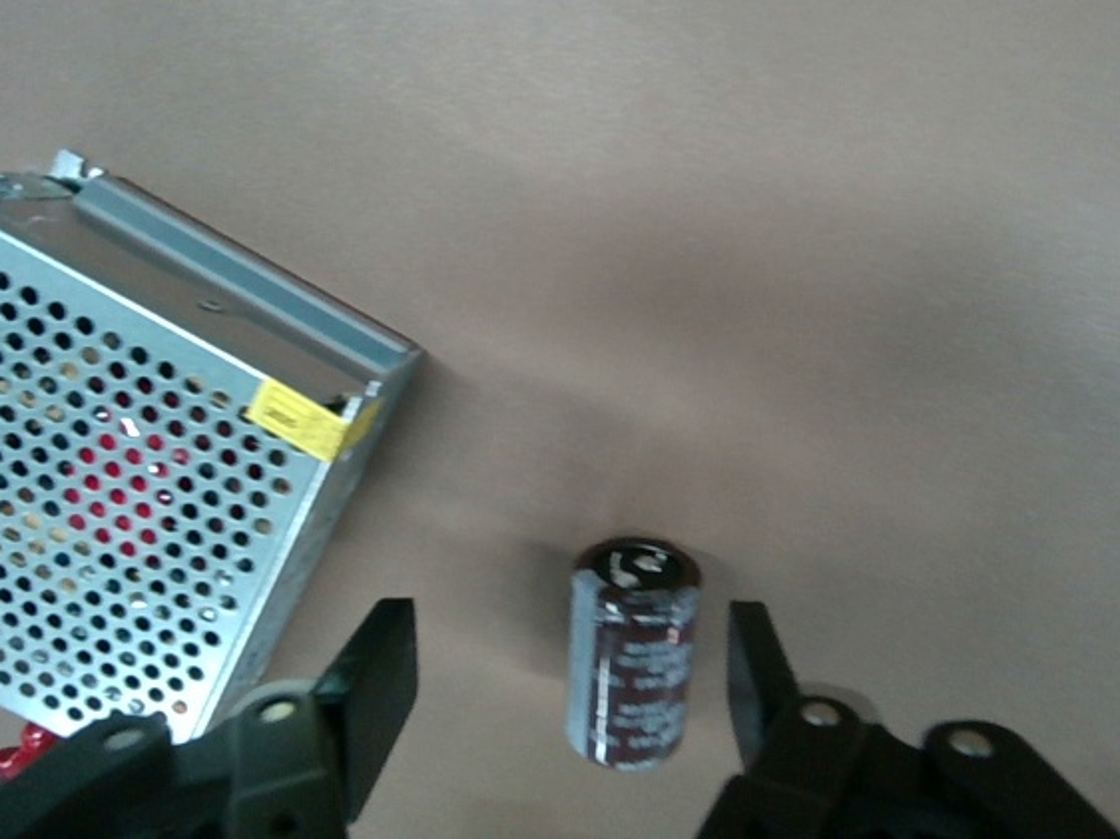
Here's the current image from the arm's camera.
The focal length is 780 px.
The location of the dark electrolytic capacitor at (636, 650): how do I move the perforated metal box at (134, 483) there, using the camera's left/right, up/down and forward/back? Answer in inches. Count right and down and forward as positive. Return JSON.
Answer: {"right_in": 4.2, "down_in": 1.5, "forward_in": 0.4}
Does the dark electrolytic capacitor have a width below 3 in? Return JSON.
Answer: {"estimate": true}
